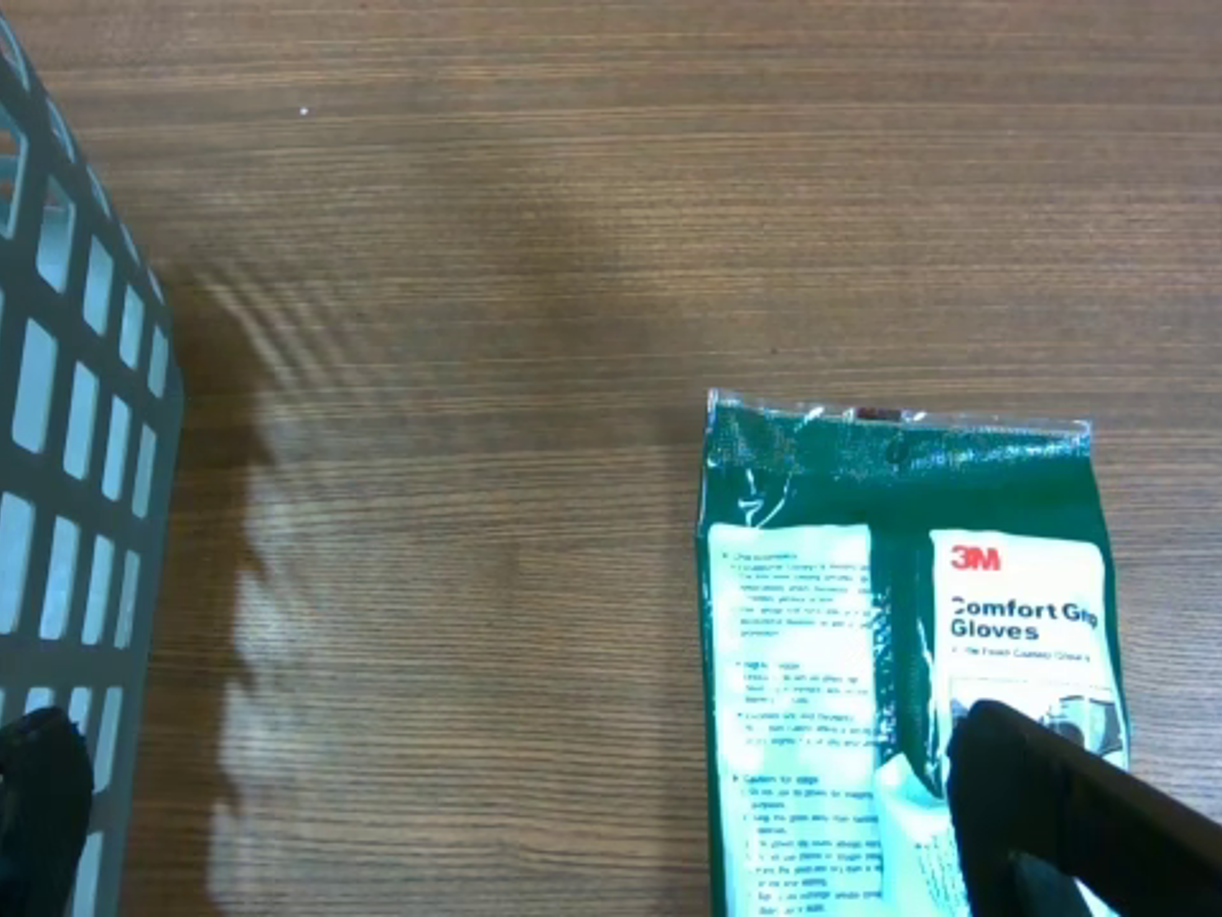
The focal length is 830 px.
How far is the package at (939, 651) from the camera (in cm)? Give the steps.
Actual size: about 12.9 cm
Edge pixels: (704, 654), (1117, 650)
Size in the image = sqrt((1117 - 704)^2 + (654 - 650)^2) = 413 px
Distance from the camera = focal length * actual size / size in the image = 830 * 12.9 / 413 = 25.9 cm
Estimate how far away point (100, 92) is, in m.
0.332
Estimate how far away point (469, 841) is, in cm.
25.5
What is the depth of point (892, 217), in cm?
31.4
